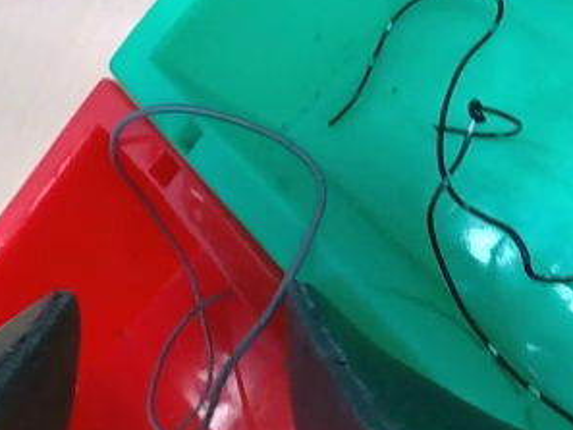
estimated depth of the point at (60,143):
0.19 m.
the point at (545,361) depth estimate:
0.20 m.
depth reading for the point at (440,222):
0.22 m.
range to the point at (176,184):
0.17 m.
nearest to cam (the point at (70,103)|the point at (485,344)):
The point at (485,344).
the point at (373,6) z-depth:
0.23 m.
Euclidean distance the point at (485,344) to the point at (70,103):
0.19 m.
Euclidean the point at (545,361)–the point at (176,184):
0.10 m.
